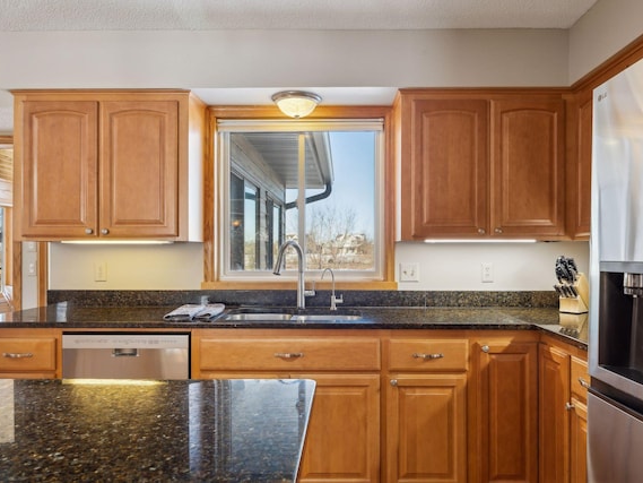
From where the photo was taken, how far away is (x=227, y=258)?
2.96 metres

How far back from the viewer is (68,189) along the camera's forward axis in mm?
2541

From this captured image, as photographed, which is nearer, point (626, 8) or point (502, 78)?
point (626, 8)

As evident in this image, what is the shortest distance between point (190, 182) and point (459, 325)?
1629 millimetres

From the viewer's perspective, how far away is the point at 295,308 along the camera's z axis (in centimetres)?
272

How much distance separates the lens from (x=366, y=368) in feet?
7.14

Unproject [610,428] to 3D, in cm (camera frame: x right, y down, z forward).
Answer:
(88, 57, 135)

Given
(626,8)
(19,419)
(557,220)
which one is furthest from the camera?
(557,220)

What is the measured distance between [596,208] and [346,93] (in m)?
1.58

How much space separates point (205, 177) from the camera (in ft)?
9.33

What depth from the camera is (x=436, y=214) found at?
97.3 inches

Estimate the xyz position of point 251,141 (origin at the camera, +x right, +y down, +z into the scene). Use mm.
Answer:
(-456, -650, 2977)

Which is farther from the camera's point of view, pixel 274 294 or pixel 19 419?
pixel 274 294

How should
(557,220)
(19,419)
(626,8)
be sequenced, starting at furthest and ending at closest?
(557,220) → (626,8) → (19,419)

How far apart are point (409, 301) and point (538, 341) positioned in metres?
0.81

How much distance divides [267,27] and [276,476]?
2368mm

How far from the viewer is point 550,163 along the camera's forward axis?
2440mm

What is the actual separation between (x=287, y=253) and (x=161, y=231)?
2.63ft

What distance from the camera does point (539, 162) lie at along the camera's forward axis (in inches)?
96.0

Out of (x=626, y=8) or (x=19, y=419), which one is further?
(x=626, y=8)

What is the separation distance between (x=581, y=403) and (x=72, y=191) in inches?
105

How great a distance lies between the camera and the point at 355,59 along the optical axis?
249 cm

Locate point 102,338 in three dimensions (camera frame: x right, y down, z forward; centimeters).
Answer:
(-107, 47, 224)
